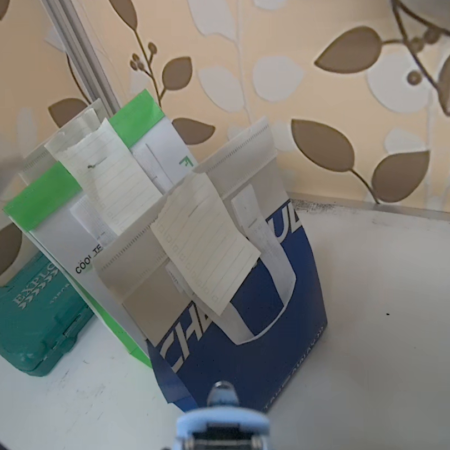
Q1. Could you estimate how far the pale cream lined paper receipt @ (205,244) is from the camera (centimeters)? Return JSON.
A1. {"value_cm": 31.9}

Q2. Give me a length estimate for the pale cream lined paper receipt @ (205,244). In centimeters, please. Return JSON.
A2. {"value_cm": 10.1}

